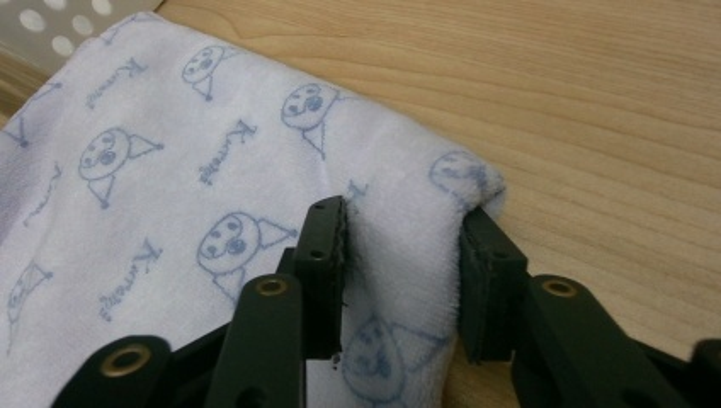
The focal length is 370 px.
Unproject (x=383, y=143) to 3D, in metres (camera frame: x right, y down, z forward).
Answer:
(0.006, -0.015, 0.093)

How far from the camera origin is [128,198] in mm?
107

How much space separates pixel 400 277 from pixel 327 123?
0.151ft

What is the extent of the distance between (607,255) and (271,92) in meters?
0.109

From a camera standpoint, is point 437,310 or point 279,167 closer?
point 437,310

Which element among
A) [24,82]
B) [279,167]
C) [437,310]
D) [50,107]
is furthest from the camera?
[24,82]

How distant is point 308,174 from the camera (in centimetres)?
9.7

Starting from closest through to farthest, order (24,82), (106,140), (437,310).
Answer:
(437,310)
(106,140)
(24,82)

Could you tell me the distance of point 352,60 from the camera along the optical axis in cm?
15.9

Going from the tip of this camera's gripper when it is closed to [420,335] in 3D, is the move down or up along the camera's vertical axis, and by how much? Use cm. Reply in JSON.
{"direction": "down", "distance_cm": 2.1}

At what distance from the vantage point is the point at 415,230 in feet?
0.267

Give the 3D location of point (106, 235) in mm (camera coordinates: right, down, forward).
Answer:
(-71, 9, 102)

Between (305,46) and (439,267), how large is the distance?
0.437ft

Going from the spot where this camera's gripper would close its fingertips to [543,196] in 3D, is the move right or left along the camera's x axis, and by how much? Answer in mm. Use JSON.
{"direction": "right", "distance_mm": 48}

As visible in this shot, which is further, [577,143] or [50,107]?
[50,107]

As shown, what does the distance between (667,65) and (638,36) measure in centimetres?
1.5

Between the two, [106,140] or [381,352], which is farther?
[106,140]

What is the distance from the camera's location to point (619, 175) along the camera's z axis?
0.361 ft

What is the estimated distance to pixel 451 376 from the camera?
0.100 m

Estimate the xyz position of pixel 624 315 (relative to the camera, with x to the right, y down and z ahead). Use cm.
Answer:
(6.9, 2.9, 9.5)

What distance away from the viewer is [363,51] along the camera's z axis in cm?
16.0

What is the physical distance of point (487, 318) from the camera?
0.070 meters

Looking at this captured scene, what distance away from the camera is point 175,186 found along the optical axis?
106mm

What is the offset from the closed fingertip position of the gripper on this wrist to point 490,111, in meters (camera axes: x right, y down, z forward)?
(0.038, -0.039, 0.018)

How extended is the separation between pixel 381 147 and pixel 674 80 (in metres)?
0.102

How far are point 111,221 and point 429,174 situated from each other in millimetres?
89

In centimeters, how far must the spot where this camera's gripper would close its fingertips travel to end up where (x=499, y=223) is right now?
3.4
